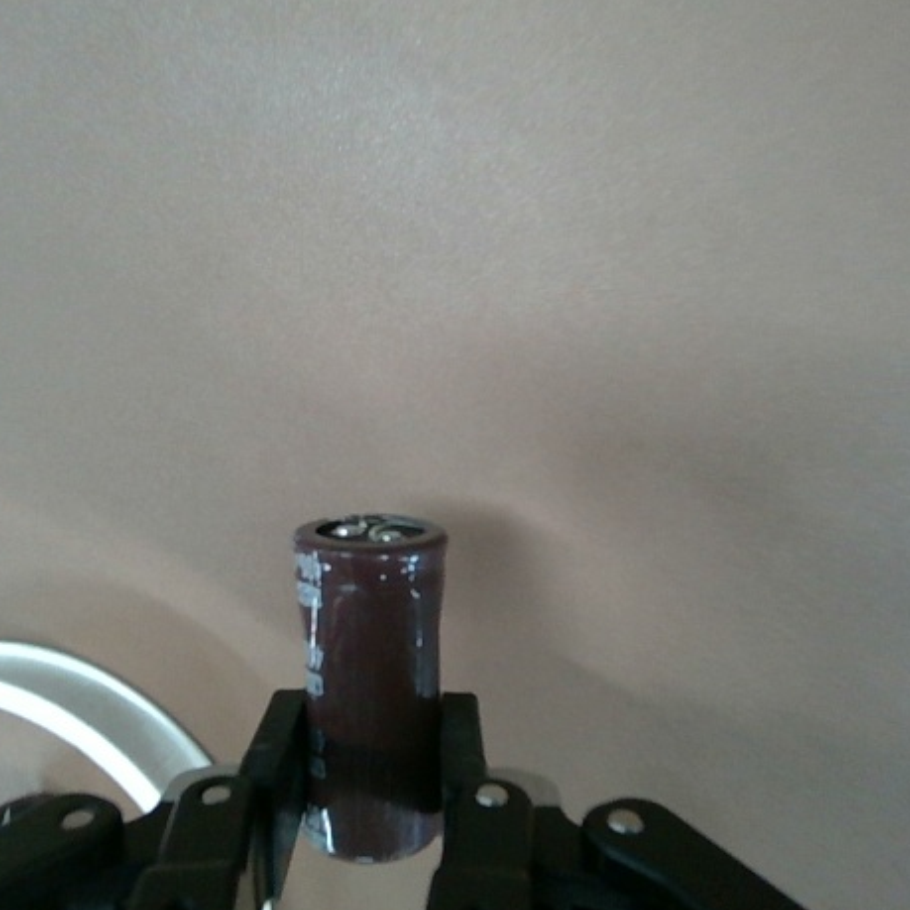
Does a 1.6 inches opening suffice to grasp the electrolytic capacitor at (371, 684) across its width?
yep

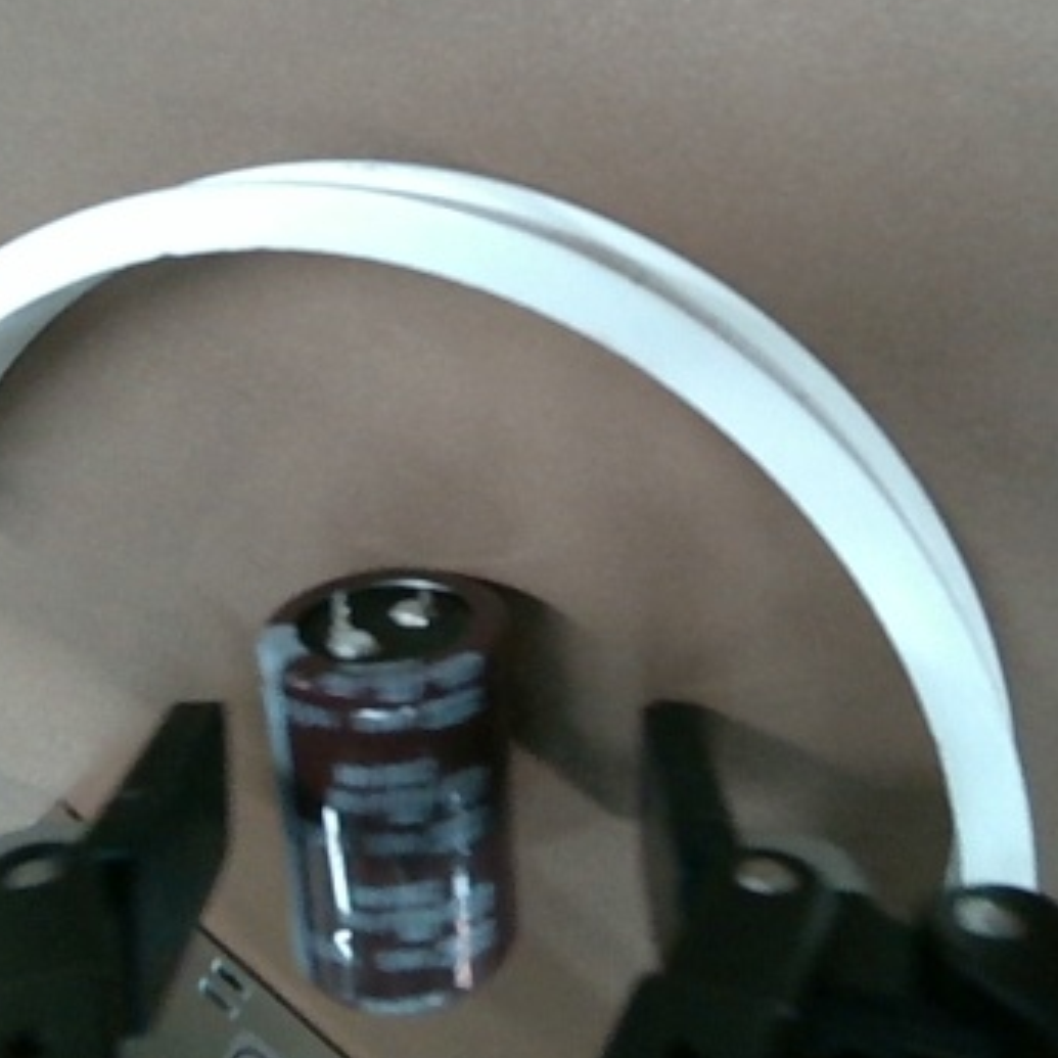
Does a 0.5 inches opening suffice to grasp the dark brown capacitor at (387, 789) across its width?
nope

